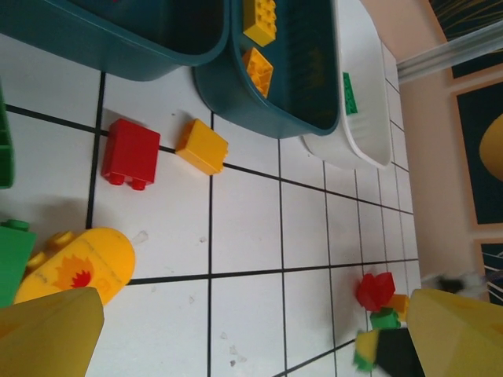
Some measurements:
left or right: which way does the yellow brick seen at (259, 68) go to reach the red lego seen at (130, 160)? left
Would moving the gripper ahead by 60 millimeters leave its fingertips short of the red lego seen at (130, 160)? yes
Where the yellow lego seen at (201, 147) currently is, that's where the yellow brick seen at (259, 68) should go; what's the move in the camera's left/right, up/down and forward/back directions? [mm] left by 49 millimeters, down by 88 millimeters, back by 61 millimeters
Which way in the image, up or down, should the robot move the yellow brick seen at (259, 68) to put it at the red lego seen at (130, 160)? down
